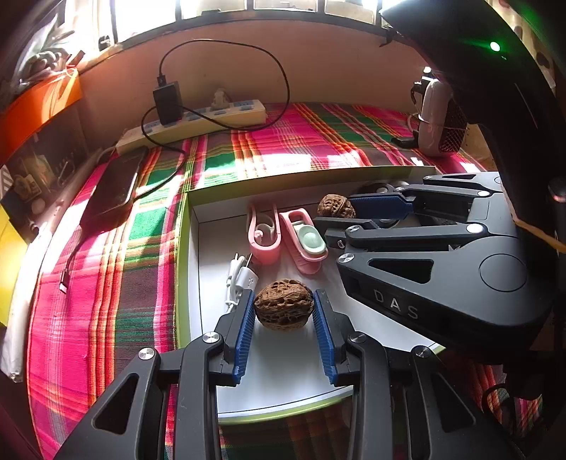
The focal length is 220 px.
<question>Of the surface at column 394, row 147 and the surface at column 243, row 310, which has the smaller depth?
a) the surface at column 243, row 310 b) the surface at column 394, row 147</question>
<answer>a</answer>
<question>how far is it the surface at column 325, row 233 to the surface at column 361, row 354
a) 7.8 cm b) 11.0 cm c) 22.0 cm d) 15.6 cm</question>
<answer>a</answer>
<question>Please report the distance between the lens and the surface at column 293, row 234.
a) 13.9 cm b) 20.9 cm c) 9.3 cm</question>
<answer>a</answer>
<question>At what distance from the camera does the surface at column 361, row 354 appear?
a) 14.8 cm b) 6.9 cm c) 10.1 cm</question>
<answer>b</answer>
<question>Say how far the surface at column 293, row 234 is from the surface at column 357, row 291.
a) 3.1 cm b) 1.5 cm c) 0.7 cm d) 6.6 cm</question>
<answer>d</answer>
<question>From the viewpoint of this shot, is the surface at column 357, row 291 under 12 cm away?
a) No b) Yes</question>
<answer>b</answer>
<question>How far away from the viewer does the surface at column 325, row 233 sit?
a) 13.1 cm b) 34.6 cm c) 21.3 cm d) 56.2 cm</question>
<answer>a</answer>
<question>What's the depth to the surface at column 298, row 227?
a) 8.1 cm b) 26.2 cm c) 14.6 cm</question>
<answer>c</answer>
